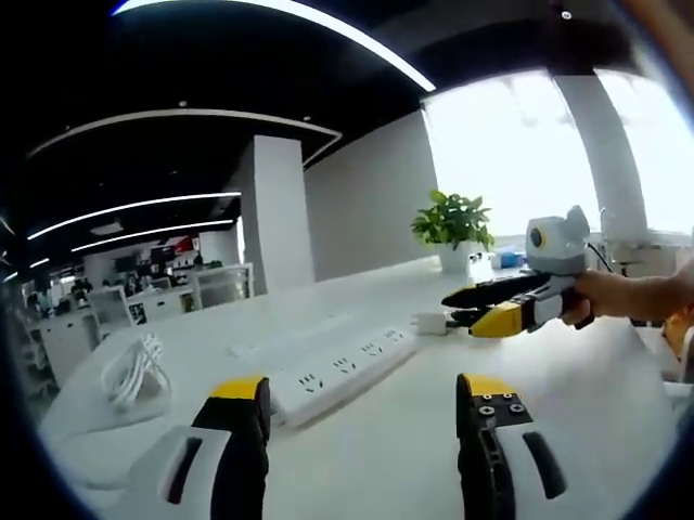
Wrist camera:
The distance from the camera to point (472, 306) is twenty-seven centimetres.
The distance from the long white power strip near (337, 373) to point (363, 273) is one hundred two centimetres.
The 3D distance between the potted plant near (454, 224) and the small white charger near (429, 321) comes to sixty-three centimetres.
The range from the camera to point (355, 196) is three hundred nine centimetres.
By my estimate, the small white charger near (429, 321) is thirty-five centimetres from the camera.
By my estimate, the potted plant near (454, 224) is eighty-five centimetres from the camera.
